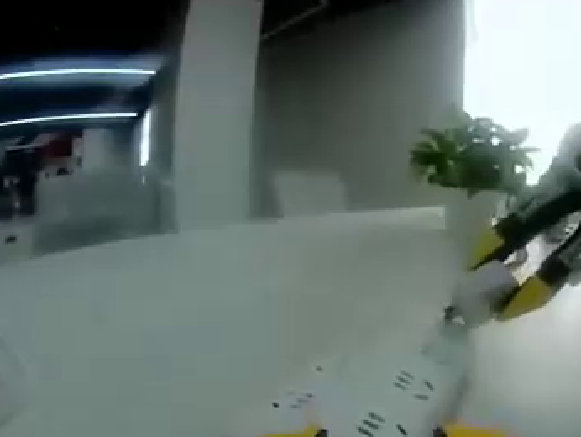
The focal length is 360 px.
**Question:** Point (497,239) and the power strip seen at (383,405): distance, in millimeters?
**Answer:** 175

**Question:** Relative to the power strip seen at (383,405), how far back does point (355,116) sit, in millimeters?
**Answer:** 2673

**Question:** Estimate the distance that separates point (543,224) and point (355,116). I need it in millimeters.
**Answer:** 2746

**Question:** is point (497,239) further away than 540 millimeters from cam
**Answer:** no

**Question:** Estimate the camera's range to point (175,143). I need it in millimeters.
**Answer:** 2669

